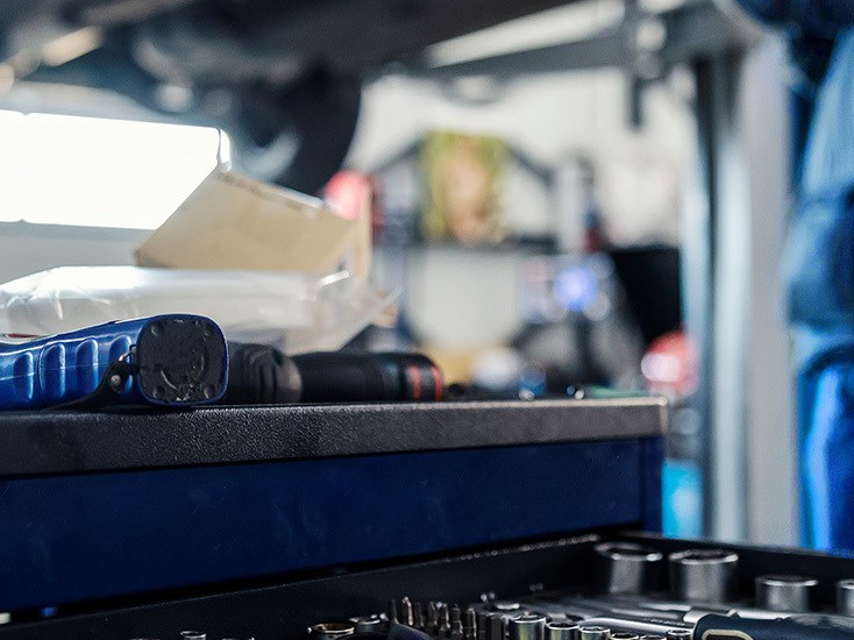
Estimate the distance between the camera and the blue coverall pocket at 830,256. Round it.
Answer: Around 2.4 m.
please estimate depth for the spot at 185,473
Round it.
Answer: Around 1.5 m.
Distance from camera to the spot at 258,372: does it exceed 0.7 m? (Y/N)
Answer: Y.
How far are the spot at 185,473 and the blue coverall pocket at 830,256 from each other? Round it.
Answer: Around 1.0 m.
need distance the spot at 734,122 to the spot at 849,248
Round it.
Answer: Around 1.3 m.
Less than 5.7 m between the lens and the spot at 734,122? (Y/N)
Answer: Y.
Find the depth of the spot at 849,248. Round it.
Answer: Around 2.4 m.
